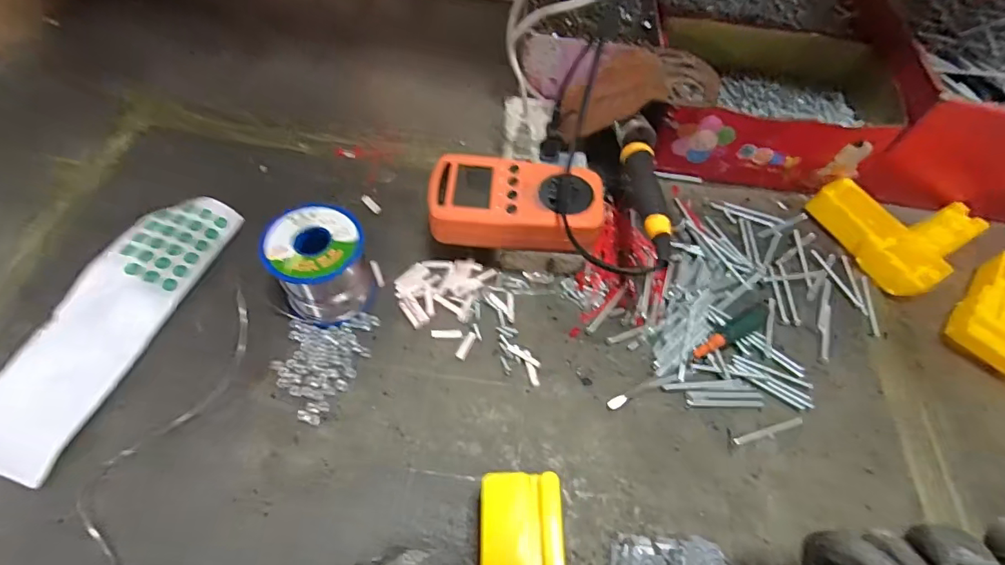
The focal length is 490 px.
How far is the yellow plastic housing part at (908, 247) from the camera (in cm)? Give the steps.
Endpoints: (836, 179), (939, 282)
Real size ≈ 13.5 cm
Size in pixels = sqrt((939 - 836)^2 + (282 - 179)^2) = 146 px
Depth = focal length * real size / size in pixels = 490 * 13.5 / 146 = 45.3 cm
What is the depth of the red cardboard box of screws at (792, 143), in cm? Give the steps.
Endpoints: (663, 38), (910, 68)
Real size ≈ 24.1 cm
Size in pixels = sqrt((910 - 663)^2 + (68 - 38)^2) = 249 px
Depth = focal length * real size / size in pixels = 490 * 24.1 / 249 = 47.4 cm
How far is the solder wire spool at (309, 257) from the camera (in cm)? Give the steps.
Endpoints: (316, 204), (317, 324)
Real size ≈ 8.7 cm
Size in pixels = sqrt((317 - 316)^2 + (324 - 204)^2) = 120 px
Depth = focal length * real size / size in pixels = 490 * 8.7 / 120 = 35.5 cm
